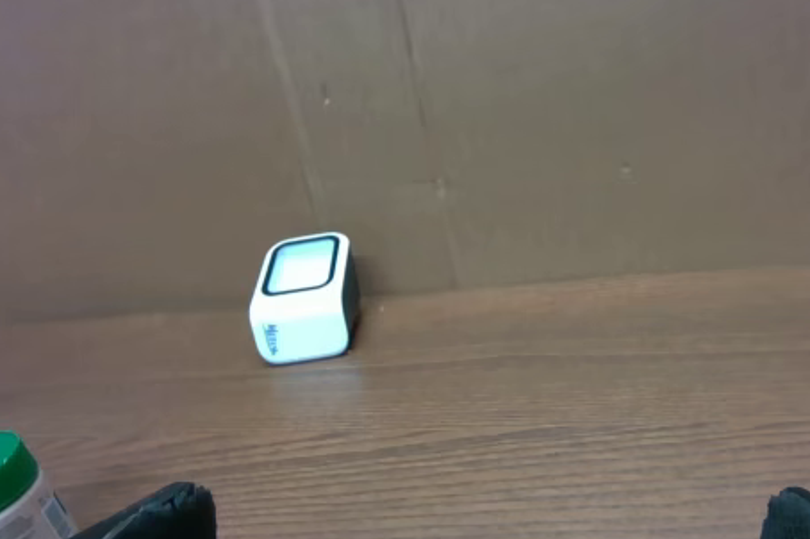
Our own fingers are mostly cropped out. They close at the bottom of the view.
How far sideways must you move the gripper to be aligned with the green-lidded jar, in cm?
left by 27.5

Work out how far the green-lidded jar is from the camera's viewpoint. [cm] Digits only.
31.9

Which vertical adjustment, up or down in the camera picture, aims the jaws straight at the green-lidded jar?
down

